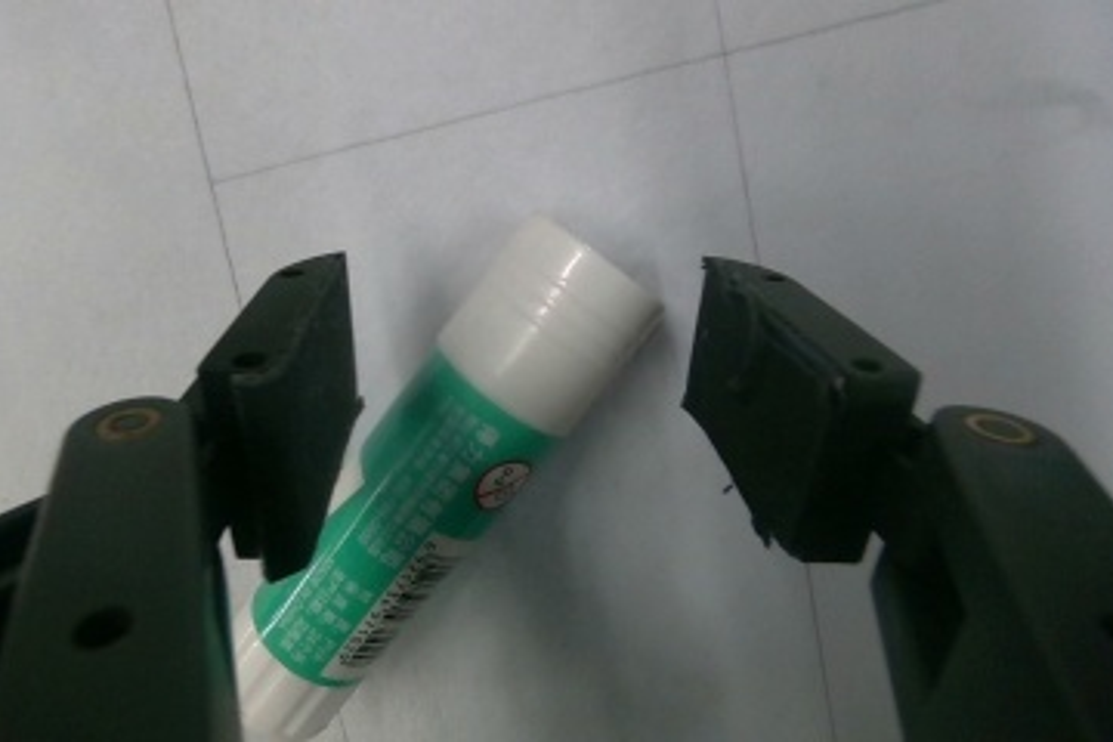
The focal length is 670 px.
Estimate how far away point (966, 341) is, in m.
0.11
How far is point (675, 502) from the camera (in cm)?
12.0
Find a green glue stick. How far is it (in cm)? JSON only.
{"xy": [554, 319], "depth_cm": 9.8}
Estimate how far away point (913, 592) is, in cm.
7.1
